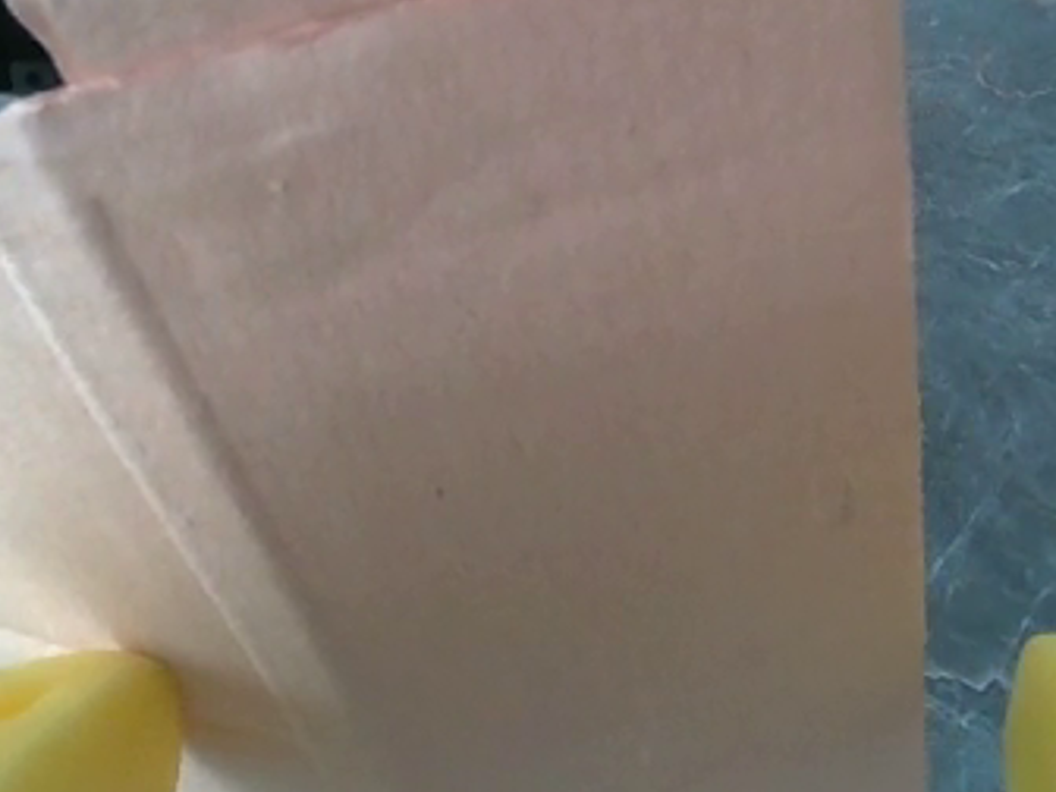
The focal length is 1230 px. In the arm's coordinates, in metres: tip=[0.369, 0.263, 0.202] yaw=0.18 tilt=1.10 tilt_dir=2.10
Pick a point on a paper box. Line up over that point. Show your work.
Paper box: at (407, 359)
Going straight down, the gripper lands at: (589, 693)
Error right in the picture ~ 0.009 m (as if seen from straight overhead; perspective puts the point's pixel left of the landing spot)
Error up in the picture ~ 0.014 m
Picture right, in the arm's axes = (cos(yaw), sin(yaw)) = (cos(0.18), sin(0.18)) = (0.984, 0.179)
Picture up, in the arm's axes = (-sin(yaw), cos(yaw)) = (-0.179, 0.984)
Move = error right * picture right + error up * picture up = 0.009 * (0.984, 0.179) + 0.014 * (-0.179, 0.984) = (0.006, 0.015) m
Goal = tip + move = (0.369, 0.263) + (0.006, 0.015) = (0.375, 0.278) m
Distance to move = sqrt(0.006**2 + 0.015**2) = 0.016 m
Lined up before the move (within 0.02 m)? 0.016 < 0.02, so yes
